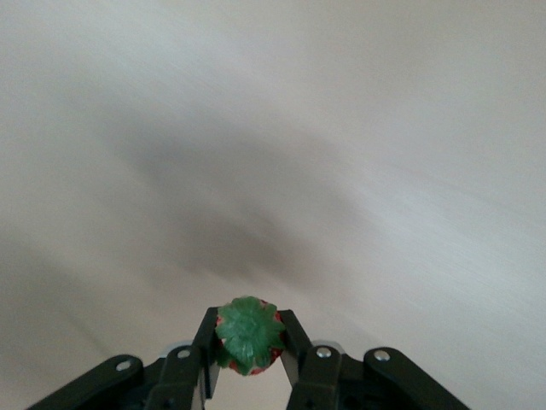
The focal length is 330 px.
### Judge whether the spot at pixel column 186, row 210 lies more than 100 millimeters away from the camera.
yes

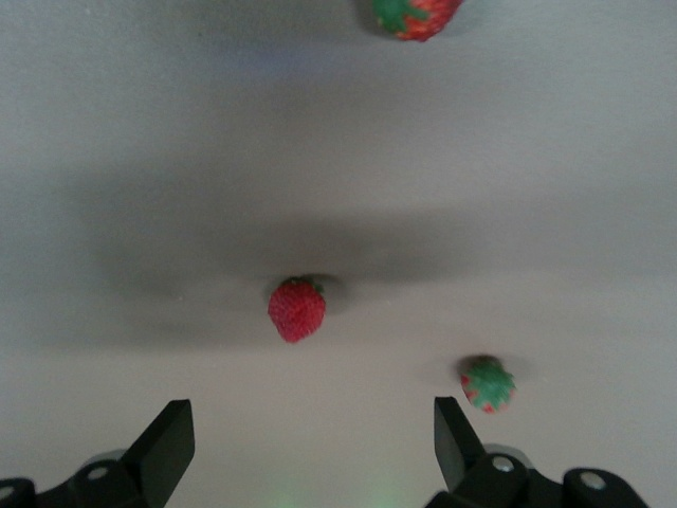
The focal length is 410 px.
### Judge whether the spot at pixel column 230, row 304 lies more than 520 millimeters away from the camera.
no

